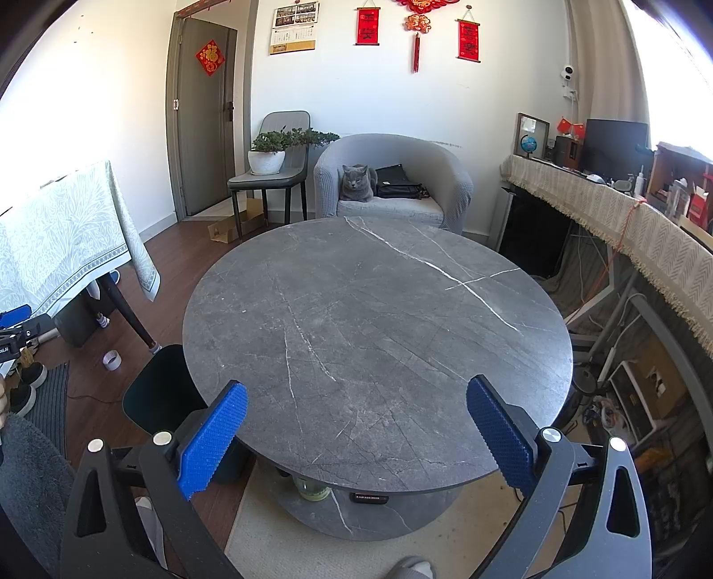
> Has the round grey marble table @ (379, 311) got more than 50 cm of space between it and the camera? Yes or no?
No.
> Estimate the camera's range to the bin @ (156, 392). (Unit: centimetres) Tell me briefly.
About 49.5 cm.
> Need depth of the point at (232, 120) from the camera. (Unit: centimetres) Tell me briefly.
It's roughly 226.6 cm from the lens.
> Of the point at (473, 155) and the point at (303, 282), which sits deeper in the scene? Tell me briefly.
Probably the point at (473, 155).
